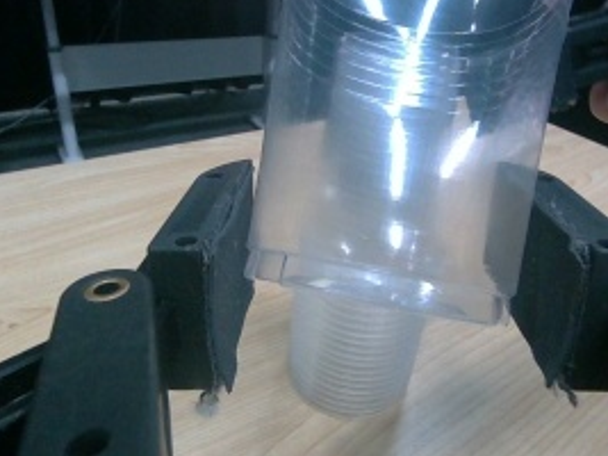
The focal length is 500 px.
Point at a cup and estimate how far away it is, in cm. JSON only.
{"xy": [415, 106], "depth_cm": 7.1}
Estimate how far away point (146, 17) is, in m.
1.895
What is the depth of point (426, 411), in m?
0.265
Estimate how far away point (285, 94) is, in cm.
7.9
